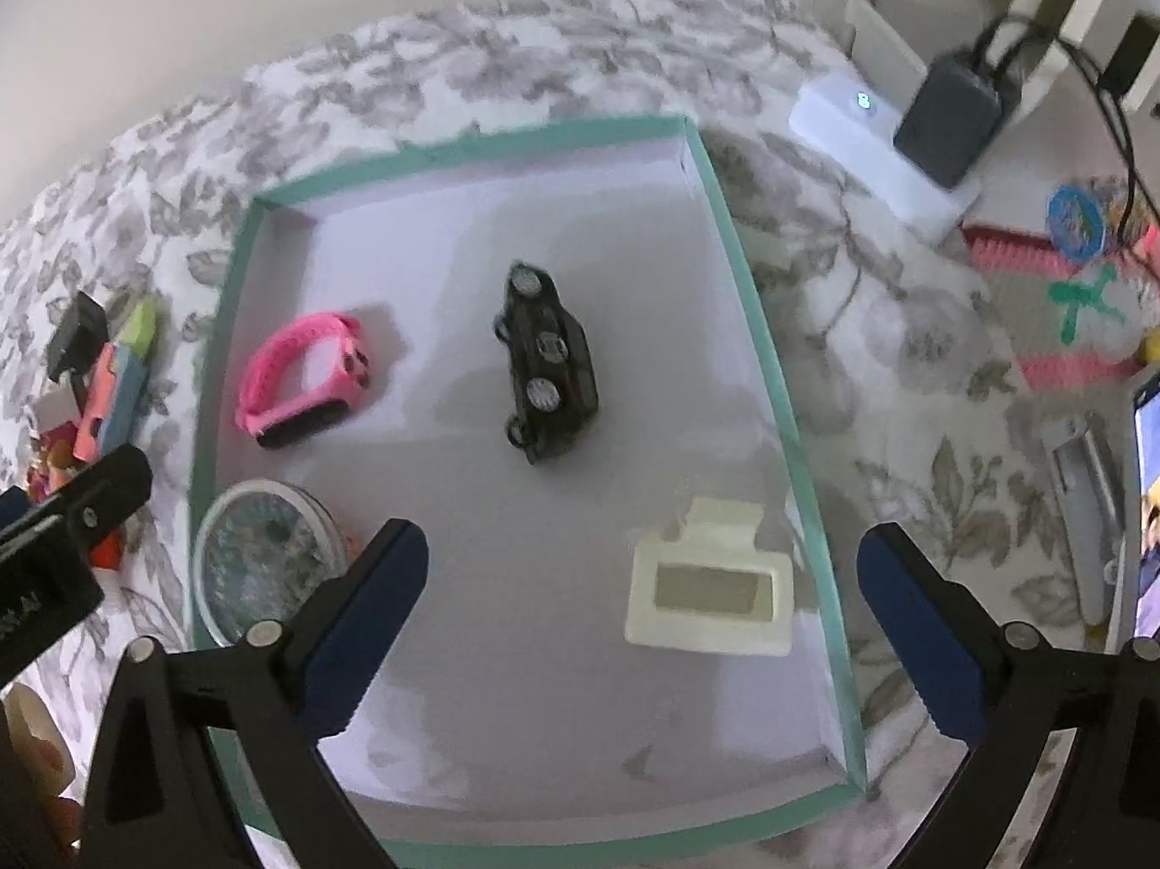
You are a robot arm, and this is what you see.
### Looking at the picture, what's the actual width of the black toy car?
about 2.8 centimetres

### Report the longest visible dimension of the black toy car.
about 6.9 centimetres

